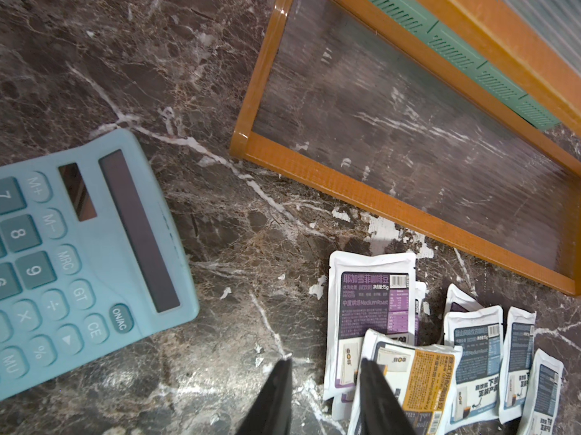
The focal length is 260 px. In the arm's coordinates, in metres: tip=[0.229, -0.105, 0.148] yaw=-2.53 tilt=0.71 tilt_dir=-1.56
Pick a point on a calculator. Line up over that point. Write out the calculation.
Calculator: at (67, 259)
Where the gripper would land: (256, 307)
Error right in the picture: about -0.115 m
Error up in the picture: about 0.039 m
Picture right, in the arm's axes = (cos(yaw), sin(yaw)) = (cos(-2.53), sin(-2.53)) = (-0.819, -0.574)
Picture up, in the arm's axes = (-sin(yaw), cos(yaw)) = (0.574, -0.819)
Move = error right * picture right + error up * picture up = -0.115 * (-0.819, -0.574) + 0.039 * (0.574, -0.819) = (0.117, 0.034) m
Target = tip + move = (0.229, -0.105) + (0.117, 0.034) = (0.346, -0.071) m
Distance to move = sqrt(0.117^2 + 0.034^2) = 0.122 m
Lined up already (within 0.02 m)? 0.122 >= 0.02, so no
